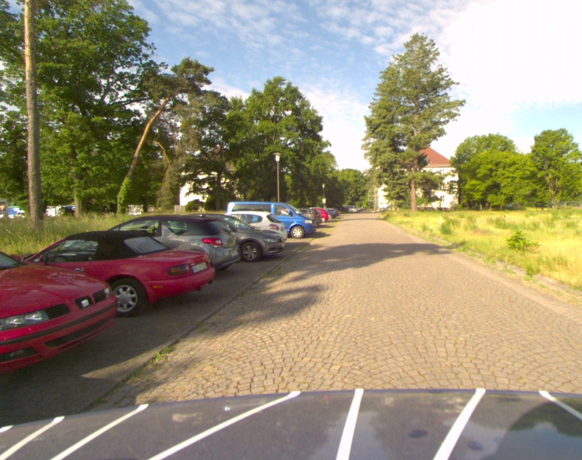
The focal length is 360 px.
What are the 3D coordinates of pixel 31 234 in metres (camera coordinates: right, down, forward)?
(-8.49, 0.09, 14.20)

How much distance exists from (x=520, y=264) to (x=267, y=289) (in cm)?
630

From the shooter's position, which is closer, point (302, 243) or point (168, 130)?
point (302, 243)

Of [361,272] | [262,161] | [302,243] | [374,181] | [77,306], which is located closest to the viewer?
[77,306]

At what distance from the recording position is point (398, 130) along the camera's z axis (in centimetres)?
5438

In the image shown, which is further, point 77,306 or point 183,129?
point 183,129

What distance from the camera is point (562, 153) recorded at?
43521 mm

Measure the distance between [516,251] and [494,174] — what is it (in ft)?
181

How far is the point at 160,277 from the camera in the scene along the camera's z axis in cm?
584

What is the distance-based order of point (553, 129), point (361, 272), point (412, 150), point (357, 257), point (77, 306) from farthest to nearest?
point (412, 150) > point (553, 129) > point (357, 257) > point (361, 272) > point (77, 306)

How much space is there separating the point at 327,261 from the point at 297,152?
199ft

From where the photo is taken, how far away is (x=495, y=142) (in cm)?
6838

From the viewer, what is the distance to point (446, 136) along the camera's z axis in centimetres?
5192

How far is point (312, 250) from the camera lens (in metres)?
14.5

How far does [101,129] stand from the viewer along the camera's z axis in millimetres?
44433

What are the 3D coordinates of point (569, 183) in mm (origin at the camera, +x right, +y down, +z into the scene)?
(34782, -5661, 38762)

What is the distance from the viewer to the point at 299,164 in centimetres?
6658

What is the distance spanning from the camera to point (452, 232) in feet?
52.0

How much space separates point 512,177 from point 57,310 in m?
62.0

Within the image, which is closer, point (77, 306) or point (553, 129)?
point (77, 306)

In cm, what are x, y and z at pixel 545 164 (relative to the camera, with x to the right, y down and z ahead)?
(3483, -883, 4298)

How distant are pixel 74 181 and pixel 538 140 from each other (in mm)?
56145

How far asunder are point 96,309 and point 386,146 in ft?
187
